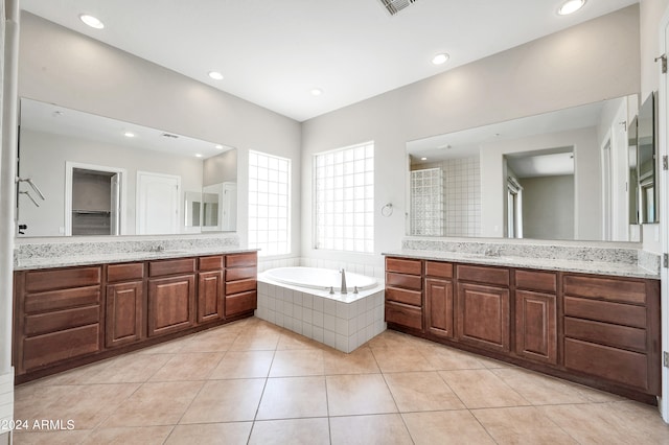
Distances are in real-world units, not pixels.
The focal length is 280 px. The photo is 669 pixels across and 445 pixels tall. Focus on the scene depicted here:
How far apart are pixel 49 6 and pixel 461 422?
422 cm

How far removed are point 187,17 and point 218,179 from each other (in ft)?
5.69

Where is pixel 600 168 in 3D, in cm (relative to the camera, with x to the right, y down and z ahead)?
(221, -45, 232)

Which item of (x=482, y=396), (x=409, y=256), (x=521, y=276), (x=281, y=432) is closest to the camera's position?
(x=281, y=432)

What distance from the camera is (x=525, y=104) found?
2.64 m

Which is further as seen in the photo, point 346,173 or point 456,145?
point 346,173

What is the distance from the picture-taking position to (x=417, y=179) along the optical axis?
337 centimetres

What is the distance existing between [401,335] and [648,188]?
2241mm

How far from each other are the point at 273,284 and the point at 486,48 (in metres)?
3.31

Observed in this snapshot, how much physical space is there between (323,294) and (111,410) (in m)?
1.74

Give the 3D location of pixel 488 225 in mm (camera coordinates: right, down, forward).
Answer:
(1568, 27, 2846)

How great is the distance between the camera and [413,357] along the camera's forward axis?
2432mm

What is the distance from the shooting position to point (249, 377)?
2.12 m

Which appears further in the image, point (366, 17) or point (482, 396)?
point (366, 17)

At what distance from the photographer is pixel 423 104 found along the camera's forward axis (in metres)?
3.28

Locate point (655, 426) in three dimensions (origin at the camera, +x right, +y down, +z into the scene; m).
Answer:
(1.86, 1.18, 1.62)

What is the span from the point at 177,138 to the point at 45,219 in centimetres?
141

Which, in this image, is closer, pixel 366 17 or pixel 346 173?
pixel 366 17

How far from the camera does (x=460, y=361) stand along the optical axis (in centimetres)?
237

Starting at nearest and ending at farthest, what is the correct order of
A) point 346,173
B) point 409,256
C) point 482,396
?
point 482,396 → point 409,256 → point 346,173

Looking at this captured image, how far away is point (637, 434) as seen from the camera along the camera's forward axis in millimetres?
1560

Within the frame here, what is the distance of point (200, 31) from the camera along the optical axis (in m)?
2.50

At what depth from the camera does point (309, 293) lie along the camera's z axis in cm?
287
